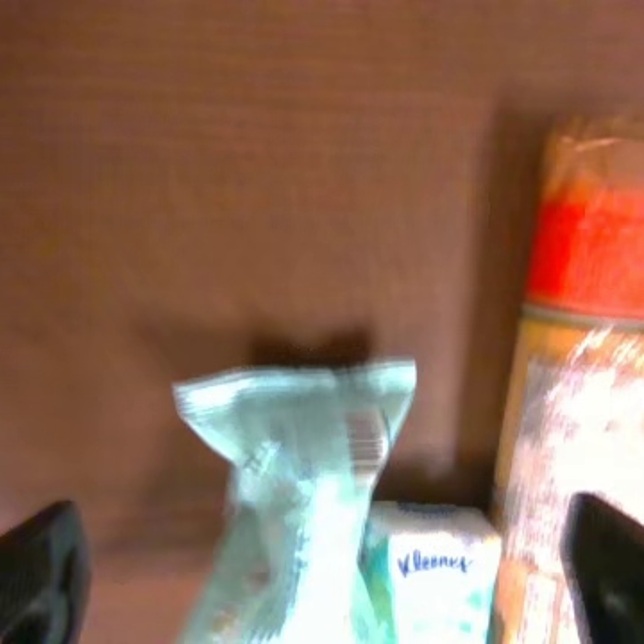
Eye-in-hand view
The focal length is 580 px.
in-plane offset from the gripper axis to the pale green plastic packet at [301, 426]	0.9 centimetres to the left / 4.9 centimetres down
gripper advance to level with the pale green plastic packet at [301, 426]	9.5 centimetres
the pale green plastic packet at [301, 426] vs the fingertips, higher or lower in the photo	higher
